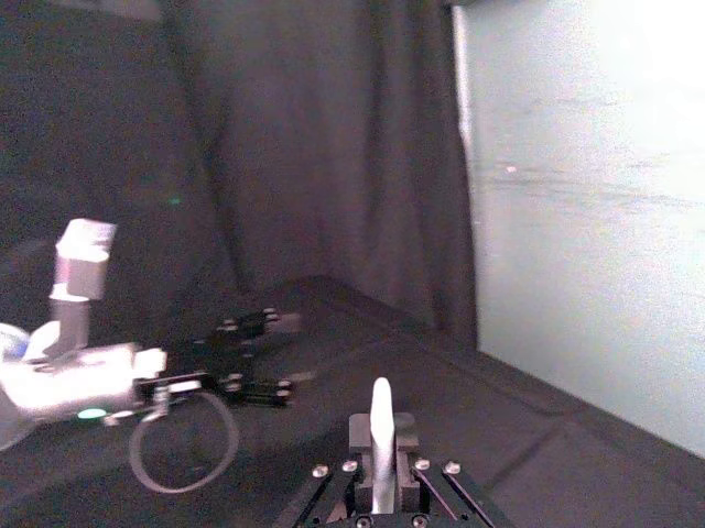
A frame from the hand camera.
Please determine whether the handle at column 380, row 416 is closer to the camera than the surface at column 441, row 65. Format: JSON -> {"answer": true}
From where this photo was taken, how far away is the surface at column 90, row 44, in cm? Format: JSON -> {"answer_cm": 64.7}
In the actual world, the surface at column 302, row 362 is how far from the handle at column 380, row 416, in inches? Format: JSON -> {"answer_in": 18.5}
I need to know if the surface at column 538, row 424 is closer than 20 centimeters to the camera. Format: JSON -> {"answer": false}
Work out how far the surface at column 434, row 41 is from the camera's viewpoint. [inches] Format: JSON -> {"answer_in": 31.3}
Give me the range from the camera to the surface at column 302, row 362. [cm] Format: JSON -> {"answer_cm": 60.1}
